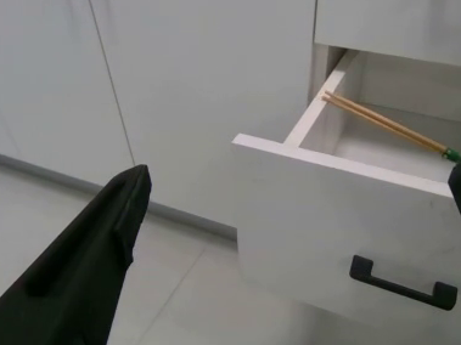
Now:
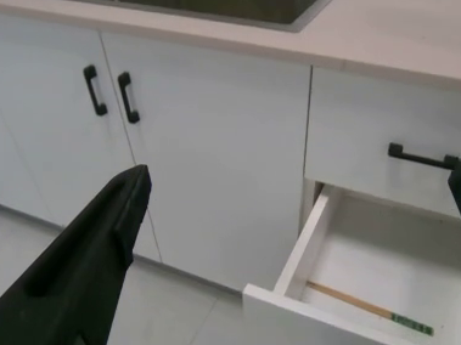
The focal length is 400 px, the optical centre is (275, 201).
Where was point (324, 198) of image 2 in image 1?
[337, 75]
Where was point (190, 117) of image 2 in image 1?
out of view
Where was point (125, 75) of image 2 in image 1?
out of view
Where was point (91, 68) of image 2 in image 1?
out of view
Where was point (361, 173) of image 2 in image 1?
[391, 21]
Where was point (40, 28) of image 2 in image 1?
out of view
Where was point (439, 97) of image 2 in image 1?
out of view
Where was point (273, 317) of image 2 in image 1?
[273, 175]
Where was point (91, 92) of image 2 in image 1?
out of view
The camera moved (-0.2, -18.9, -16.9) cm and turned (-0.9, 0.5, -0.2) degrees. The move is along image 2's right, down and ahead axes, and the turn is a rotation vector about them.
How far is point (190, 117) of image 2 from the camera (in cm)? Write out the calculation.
Match in image 1: out of view, so can't triangulate
Estimated depth ≈ 73.1 cm
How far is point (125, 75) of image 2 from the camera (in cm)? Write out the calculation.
Match in image 1: out of view, so can't triangulate
Estimated depth ≈ 71.7 cm
